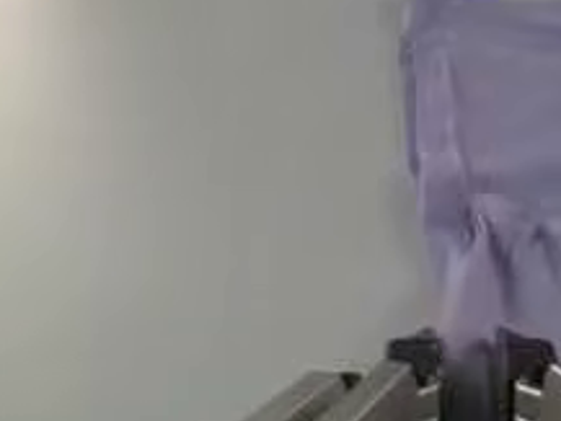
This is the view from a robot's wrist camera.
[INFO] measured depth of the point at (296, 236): 32.2 cm
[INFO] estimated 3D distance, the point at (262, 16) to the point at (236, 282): 18.5 cm
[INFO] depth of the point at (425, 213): 32.4 cm
